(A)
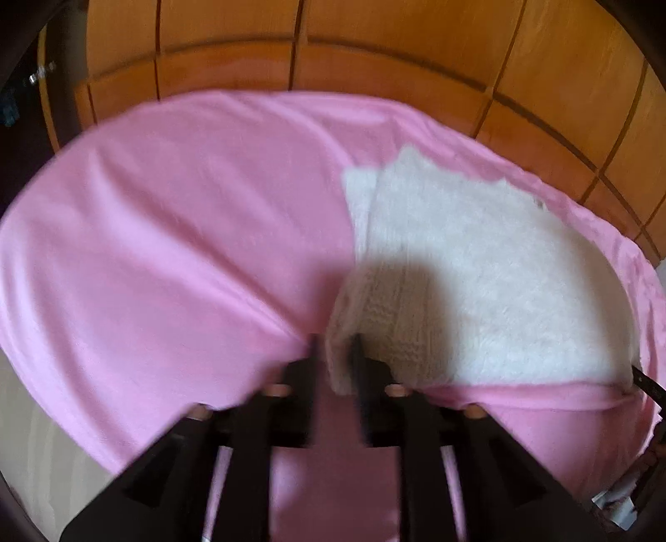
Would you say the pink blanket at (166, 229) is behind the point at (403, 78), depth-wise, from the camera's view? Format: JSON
{"value": false}
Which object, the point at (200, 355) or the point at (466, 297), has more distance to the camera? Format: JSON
{"value": "point at (466, 297)"}
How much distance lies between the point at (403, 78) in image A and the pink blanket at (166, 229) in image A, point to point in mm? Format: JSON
{"value_mm": 482}
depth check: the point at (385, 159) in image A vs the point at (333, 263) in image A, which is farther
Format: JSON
{"value": "point at (385, 159) in image A"}
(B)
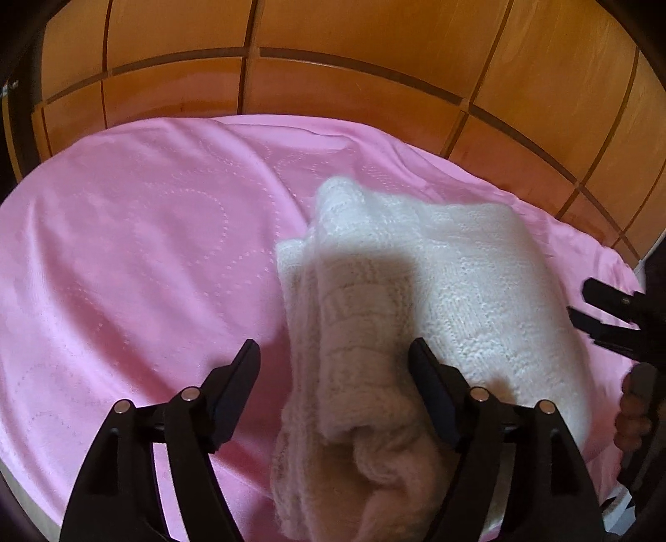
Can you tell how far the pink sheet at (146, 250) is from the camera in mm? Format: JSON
{"value_mm": 167}
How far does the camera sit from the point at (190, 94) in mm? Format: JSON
{"value_mm": 338}
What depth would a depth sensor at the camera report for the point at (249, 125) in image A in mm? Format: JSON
{"value_mm": 290}
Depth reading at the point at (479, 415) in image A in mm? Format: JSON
{"value_mm": 62}
